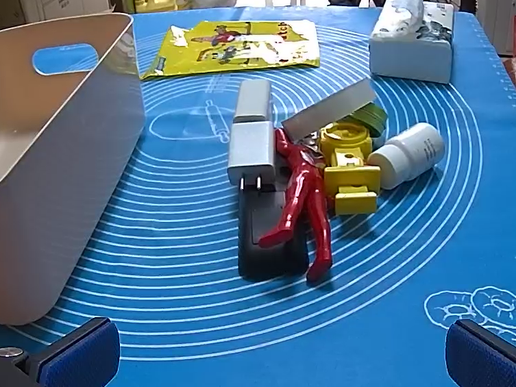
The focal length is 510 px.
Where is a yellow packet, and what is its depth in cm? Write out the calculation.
Location: (241, 45)
Endpoints: (158, 51), (316, 39)
Size in the image = √((316 - 158)² + (51 - 39)²) = 158 px
Actual size ≈ 20.7 cm
Depth = focal length × actual size / size in the image = 510 × 20.7 / 158 = 66.8 cm
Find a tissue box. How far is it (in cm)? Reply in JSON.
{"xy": [404, 48], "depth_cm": 53.3}
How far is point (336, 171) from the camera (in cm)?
38.4
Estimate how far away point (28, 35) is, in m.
0.470
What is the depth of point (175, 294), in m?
0.342
